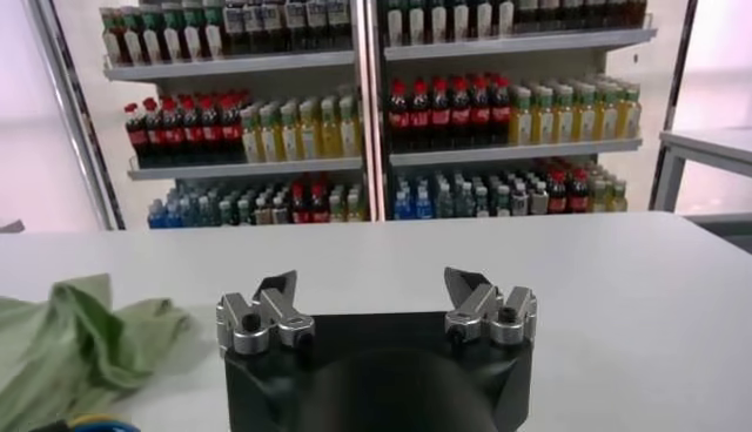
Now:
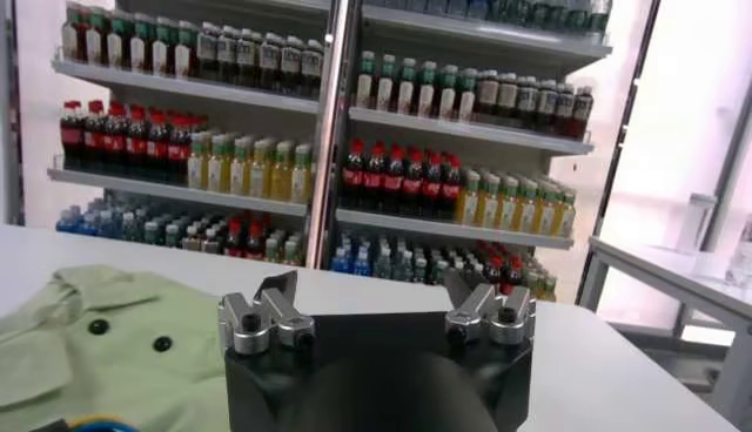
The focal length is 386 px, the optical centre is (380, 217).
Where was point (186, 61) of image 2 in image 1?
[218, 40]
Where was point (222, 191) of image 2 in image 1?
[280, 160]
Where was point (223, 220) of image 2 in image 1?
[286, 186]
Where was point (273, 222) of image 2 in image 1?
[332, 179]
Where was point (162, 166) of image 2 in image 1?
[221, 147]
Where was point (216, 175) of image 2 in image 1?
[271, 146]
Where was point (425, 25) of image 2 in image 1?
out of view
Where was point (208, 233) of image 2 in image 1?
[275, 201]
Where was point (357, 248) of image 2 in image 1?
[416, 189]
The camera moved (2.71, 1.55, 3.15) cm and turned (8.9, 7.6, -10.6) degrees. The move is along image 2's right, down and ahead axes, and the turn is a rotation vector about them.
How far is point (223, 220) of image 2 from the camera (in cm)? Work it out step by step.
Match in image 1: (286, 186)
Lens distortion: small
Without the rotation = (286, 186) rotated by (-8.9, -7.6, 10.6) degrees = (232, 223)
Disparity in x = 232 - 223 = 9 px, too small to triangulate
Depth by eye ≈ 157.4 cm
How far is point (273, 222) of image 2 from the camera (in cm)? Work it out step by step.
Match in image 1: (332, 179)
Lens distortion: small
Without the rotation = (332, 179) rotated by (-8.9, -7.6, 10.6) degrees = (282, 225)
Disparity in x = 282 - 273 = 9 px, too small to triangulate
Depth by eye ≈ 157.9 cm
